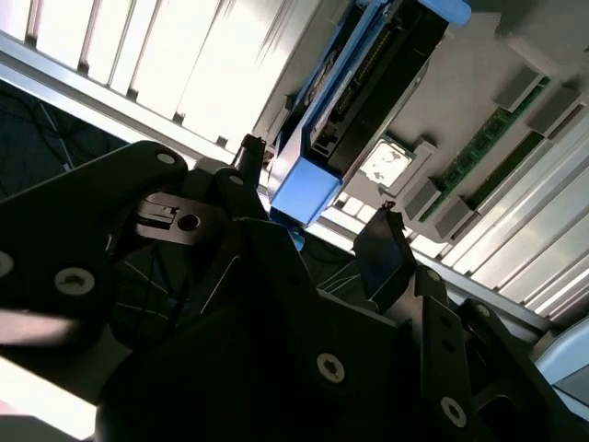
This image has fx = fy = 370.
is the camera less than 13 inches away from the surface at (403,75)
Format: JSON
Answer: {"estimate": true}
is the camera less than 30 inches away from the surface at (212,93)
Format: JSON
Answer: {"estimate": true}
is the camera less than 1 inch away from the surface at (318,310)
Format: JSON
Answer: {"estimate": false}
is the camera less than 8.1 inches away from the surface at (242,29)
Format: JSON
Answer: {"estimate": false}
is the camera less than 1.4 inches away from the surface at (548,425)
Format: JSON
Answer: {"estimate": false}
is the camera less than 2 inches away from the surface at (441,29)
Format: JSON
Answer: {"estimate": false}
